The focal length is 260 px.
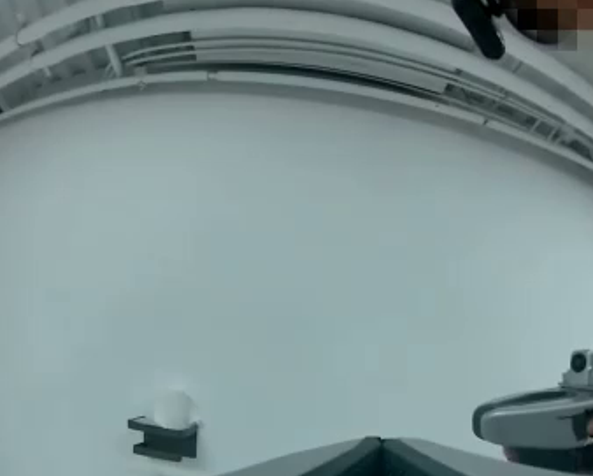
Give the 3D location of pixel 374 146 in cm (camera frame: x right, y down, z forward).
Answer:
(31.5, -40.4, 112.9)

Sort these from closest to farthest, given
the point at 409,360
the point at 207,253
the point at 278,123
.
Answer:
the point at 409,360
the point at 207,253
the point at 278,123

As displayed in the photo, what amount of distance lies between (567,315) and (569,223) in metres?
0.553

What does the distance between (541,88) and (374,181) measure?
0.939 metres

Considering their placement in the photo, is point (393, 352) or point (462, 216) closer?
point (393, 352)

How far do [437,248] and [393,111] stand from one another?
2.470 feet

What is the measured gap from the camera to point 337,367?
0.713 meters

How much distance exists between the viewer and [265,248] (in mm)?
914

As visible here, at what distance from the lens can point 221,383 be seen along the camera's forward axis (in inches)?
28.18

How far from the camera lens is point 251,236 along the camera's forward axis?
3.081 ft

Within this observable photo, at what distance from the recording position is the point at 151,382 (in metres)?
0.734

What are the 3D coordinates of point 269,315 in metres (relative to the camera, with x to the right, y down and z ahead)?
(-0.089, 0.230, 0.805)

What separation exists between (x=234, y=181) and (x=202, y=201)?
134 millimetres

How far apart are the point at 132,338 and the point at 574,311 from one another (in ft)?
5.801

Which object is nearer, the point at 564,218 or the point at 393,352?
the point at 393,352

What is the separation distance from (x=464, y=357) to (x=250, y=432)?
0.730 m

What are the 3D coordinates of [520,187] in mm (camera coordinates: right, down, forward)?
(1070, -328, 1047)

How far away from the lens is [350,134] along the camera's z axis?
1.163 m

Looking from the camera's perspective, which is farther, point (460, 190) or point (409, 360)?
point (460, 190)

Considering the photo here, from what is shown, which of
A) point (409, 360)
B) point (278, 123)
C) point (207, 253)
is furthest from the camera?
point (278, 123)

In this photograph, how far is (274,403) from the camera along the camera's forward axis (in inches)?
26.67

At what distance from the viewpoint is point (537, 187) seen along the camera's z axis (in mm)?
1054

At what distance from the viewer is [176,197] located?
1040 millimetres
